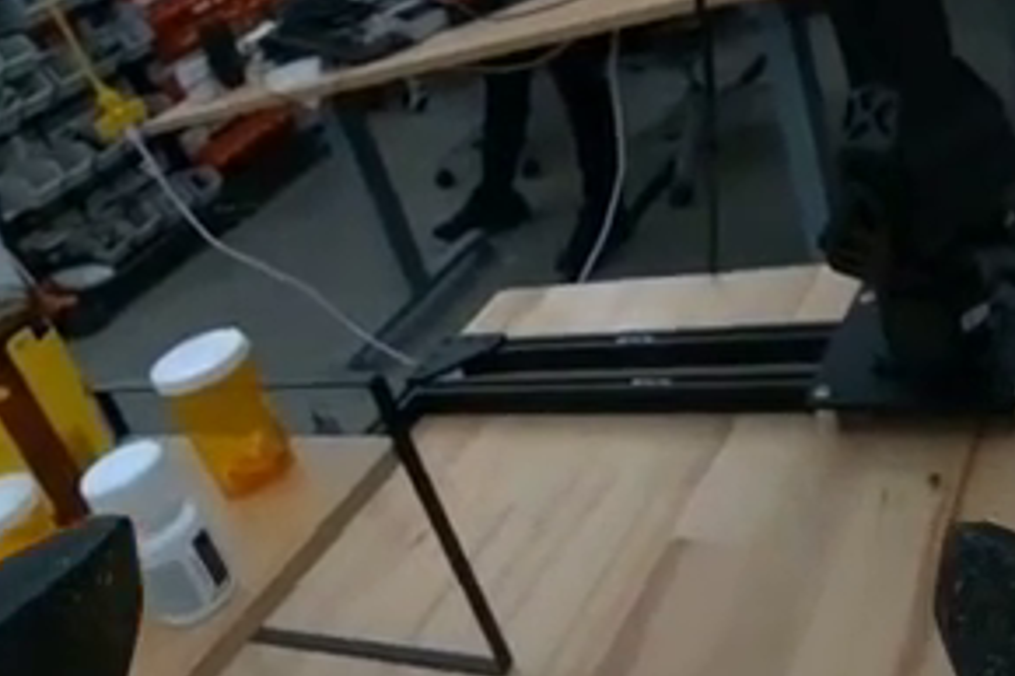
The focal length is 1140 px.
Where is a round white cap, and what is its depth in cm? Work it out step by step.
Position in the image: (197, 362)
Edge pixels: (152, 384), (246, 337)
Apparent size = √((246 − 152)² + (384 − 337)²) = 105 px
Physical size ≈ 4.7 cm
Distance from the camera = focal length × physical size / apparent size = 1140 × 4.7 / 105 = 51.0 cm
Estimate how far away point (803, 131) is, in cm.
237.4
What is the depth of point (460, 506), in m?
0.74
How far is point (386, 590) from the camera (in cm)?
68.5
